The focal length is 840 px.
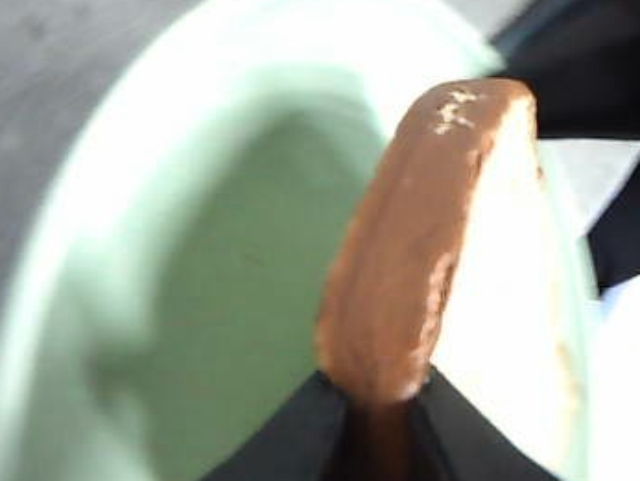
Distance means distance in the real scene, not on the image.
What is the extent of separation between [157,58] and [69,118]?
18.7 cm

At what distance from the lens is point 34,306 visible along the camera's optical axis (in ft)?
0.500

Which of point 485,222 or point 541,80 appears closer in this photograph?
point 485,222

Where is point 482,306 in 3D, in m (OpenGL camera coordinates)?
(0.032, -0.013, -0.164)

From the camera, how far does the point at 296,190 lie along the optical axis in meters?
0.212

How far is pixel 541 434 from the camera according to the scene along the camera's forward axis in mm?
199

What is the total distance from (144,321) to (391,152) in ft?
0.243

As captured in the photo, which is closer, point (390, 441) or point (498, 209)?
point (390, 441)

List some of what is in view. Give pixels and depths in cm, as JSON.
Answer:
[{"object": "bread", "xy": [423, 238], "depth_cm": 11.8}]

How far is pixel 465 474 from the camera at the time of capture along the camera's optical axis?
0.091m

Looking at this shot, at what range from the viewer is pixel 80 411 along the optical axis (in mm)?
162

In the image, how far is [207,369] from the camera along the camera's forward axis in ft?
0.635

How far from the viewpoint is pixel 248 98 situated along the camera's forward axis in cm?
20.0

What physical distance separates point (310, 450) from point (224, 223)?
0.106 meters

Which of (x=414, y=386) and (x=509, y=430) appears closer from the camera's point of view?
(x=414, y=386)

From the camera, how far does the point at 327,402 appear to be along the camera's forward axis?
0.112 m

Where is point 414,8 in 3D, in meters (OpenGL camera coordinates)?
(0.026, 0.065, -0.229)

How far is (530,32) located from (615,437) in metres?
0.297
